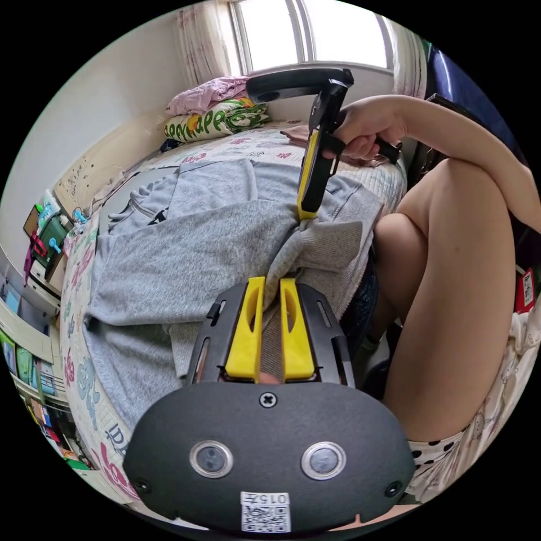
1. Which one is farther, camera-wise: the spot at (271, 176) or the spot at (350, 304)?
the spot at (271, 176)
2. From the camera, how far is the spot at (320, 400)?
0.044 m
3. Is the spot at (241, 139) at a shallower depth than the spot at (384, 198)? Return a boolean.
false
4. What distance is the spot at (168, 257) from the camera at?
0.276 m
5. distance camera the spot at (191, 223)
0.302 m
6. Not the pixel distance, the real one: how far is the spot at (350, 304) from the spot at (241, 139)?
1.204 m
7. Please give distance of the spot at (320, 400) from the spot at (384, 198).
0.538 m
8. how far between the spot at (168, 257) and the spot at (191, 223)
0.087 m
